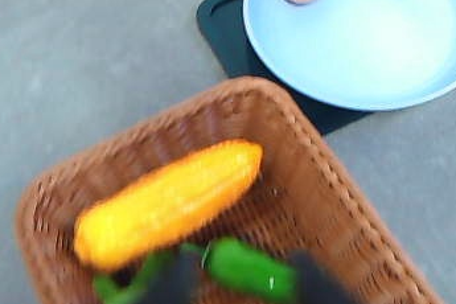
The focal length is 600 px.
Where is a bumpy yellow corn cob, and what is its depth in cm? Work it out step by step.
Pixel: (172, 201)
Endpoints: (76, 251), (259, 159)
Size in pixels = sqrt((259 - 76)**2 + (251 - 159)**2) = 205 px
Physical size ~ 13.3 cm
Depth = focal length * physical size / size in pixels = 600 * 13.3 / 205 = 38.9 cm
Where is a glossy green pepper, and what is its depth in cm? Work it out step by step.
Pixel: (239, 267)
Endpoints: (243, 293), (262, 252)
Size in pixels = sqrt((262 - 243)**2 + (293 - 252)**2) = 45 px
Physical size ~ 2.8 cm
Depth = focal length * physical size / size in pixels = 600 * 2.8 / 45 = 37.3 cm
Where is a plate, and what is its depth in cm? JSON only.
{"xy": [401, 27], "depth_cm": 51.3}
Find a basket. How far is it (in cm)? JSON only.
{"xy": [304, 202], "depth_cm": 40.9}
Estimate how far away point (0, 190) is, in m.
0.462
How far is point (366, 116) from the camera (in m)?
0.475
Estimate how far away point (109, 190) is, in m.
0.420
